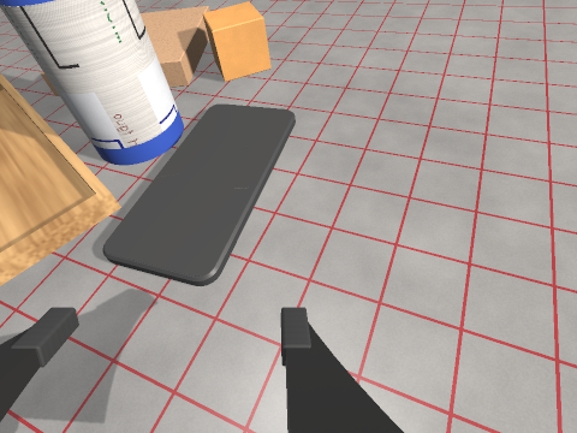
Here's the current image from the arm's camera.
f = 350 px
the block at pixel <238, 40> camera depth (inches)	11.3
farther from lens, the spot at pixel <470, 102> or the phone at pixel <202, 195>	spot at pixel <470, 102>
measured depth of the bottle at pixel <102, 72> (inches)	7.8
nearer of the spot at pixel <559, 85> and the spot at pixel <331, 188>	spot at pixel <331, 188>
